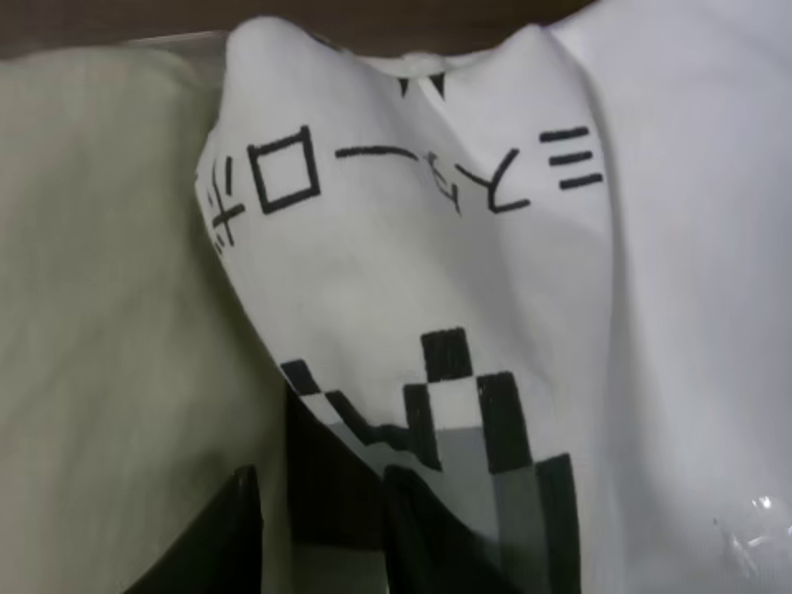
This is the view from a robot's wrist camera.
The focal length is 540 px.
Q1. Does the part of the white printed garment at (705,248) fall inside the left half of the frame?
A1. no

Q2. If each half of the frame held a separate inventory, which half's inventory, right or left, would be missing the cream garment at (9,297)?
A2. right

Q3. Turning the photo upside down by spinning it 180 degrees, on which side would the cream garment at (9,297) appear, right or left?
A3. right

